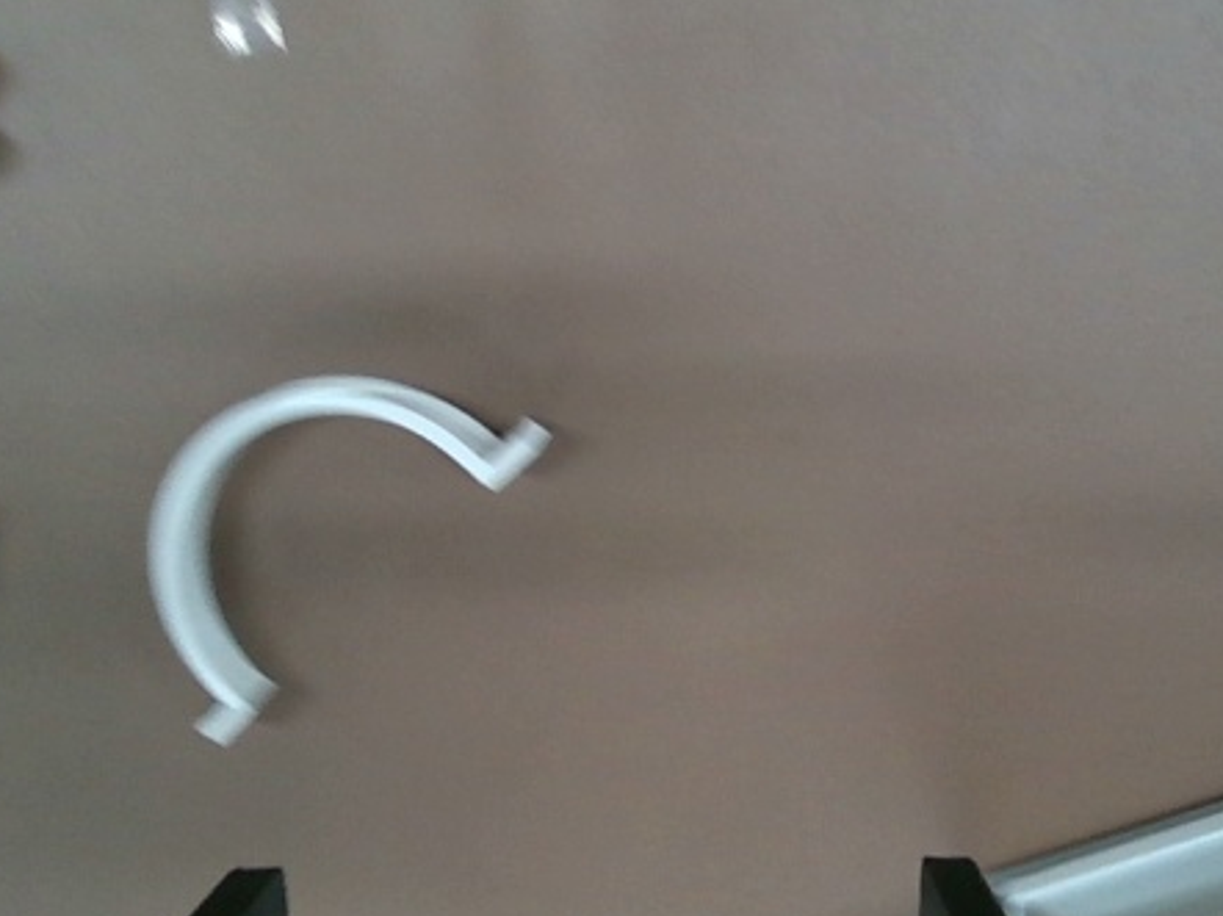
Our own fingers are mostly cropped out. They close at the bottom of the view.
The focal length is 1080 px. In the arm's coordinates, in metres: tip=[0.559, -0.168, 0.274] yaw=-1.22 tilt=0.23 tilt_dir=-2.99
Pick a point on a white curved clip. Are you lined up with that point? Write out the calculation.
White curved clip: pixel (493, 460)
Where the gripper would land: (684, 419)
Error right in the image ~ -0.073 m
Error up in the image ~ -0.011 m
Image right, in the arm's axes = (cos(yaw), sin(yaw)) = (cos(-1.22), sin(-1.22)) = (0.344, -0.939)
Image up, in the arm's axes = (-sin(yaw), cos(yaw)) = (0.939, 0.344)
Move = error right * image right + error up * image up = -0.073 * (0.344, -0.939) + (-0.011) * (0.939, 0.344) = (-0.035, 0.065) m
Goal = tip + move = (0.559, -0.168) + (-0.035, 0.065) = (0.524, -0.103) m
Distance to move = sqrt((-0.035)**2 + 0.065**2) = 0.074 m
Lined up (within 0.02 m)? 0.074 >= 0.02, so no
